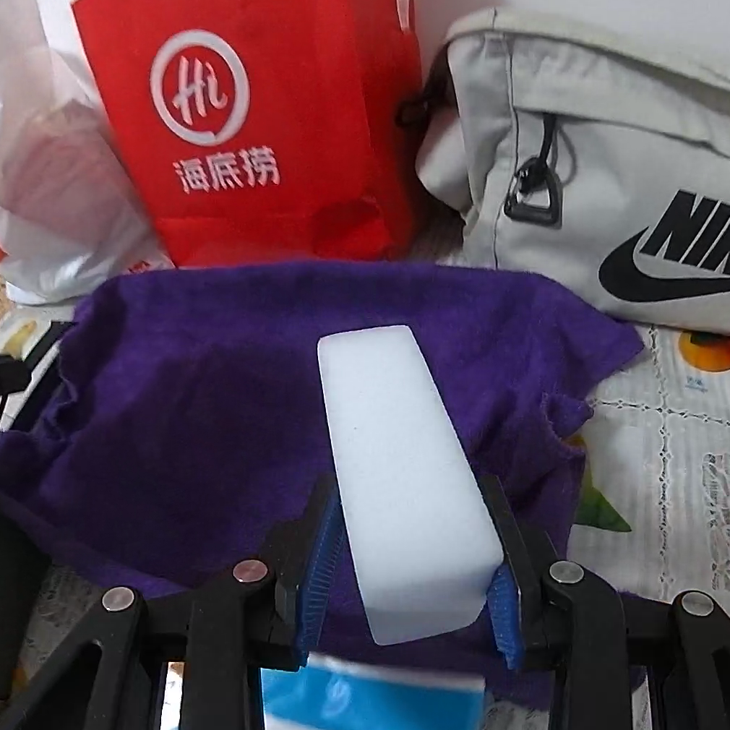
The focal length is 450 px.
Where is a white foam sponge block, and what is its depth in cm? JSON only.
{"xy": [407, 461], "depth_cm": 10.2}
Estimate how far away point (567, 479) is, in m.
0.161
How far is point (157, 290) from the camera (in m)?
0.292
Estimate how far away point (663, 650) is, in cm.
5.8
